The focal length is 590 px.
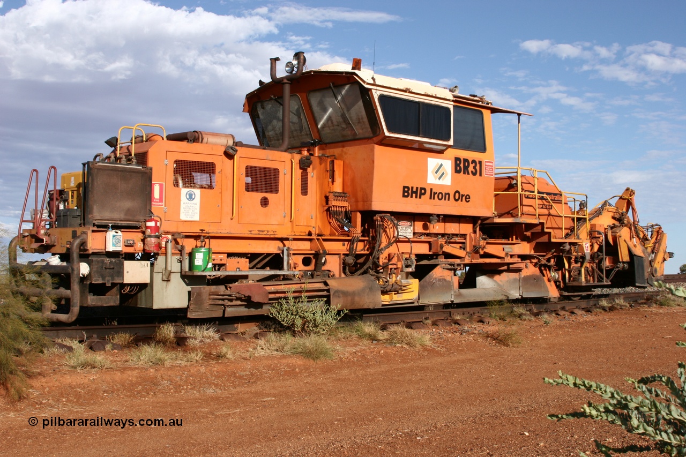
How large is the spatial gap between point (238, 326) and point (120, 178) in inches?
112

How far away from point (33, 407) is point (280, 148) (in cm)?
574

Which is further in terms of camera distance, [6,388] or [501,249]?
[501,249]

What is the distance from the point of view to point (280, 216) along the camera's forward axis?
9750 millimetres

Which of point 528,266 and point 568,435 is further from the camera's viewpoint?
point 528,266

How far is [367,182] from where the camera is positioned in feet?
32.9

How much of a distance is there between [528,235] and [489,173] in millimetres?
2214

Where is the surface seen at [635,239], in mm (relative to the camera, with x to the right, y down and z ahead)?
(7627, 280, 15383)

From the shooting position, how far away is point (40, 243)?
8.60m

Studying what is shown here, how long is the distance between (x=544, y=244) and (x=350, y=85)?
21.1 feet

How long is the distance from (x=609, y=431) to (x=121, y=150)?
7.63m

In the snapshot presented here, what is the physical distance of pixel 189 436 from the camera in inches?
191

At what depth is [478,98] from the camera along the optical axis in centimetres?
1147

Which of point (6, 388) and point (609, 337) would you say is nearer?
point (6, 388)

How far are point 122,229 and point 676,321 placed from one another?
36.7 feet

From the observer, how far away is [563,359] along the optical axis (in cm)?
838

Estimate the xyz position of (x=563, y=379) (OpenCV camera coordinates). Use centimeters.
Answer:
(113, 77, 302)

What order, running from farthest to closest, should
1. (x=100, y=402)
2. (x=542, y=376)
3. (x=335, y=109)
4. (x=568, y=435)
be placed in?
(x=335, y=109) > (x=542, y=376) > (x=100, y=402) > (x=568, y=435)

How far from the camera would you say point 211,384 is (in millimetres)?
6535

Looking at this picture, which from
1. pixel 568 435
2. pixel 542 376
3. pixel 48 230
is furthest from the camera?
pixel 48 230

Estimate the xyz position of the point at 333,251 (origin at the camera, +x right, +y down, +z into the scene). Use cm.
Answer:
(-16, 38, 1005)

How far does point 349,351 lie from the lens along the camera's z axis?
27.7 ft

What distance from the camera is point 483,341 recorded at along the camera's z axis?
9.60 metres
